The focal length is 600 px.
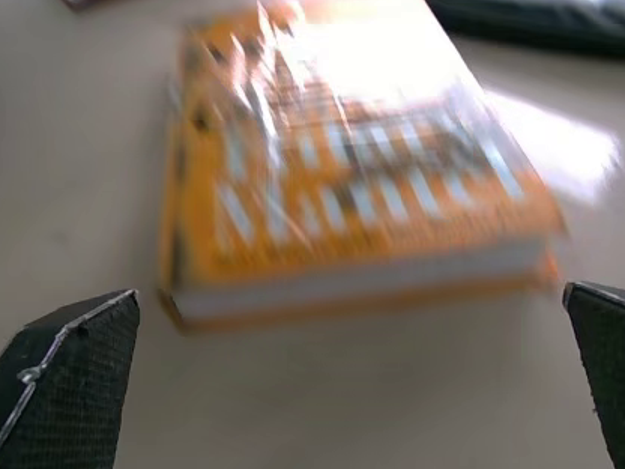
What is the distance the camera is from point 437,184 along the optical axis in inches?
8.17

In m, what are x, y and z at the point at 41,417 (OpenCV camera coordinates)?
(-0.031, 0.021, 0.066)

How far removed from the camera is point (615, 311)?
0.088 metres

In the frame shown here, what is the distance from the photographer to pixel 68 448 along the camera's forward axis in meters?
0.071

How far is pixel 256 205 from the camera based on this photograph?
0.688 ft

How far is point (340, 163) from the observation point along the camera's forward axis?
0.725 ft

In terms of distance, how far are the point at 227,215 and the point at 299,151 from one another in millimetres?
41

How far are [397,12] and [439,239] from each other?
171mm

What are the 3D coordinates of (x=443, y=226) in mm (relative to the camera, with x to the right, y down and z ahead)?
(42, -3, 193)

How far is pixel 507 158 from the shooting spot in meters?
0.213

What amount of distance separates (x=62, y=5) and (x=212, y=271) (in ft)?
1.359

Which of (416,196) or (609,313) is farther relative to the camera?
(416,196)

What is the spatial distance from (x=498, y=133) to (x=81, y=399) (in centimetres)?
18.8

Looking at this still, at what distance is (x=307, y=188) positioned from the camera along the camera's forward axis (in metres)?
0.213

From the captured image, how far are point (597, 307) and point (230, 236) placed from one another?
0.422ft

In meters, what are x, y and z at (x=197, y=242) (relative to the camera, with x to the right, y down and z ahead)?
(-0.039, 0.003, 0.199)

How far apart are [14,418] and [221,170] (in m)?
0.170

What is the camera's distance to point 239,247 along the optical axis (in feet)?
0.642

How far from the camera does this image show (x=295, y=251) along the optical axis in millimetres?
192
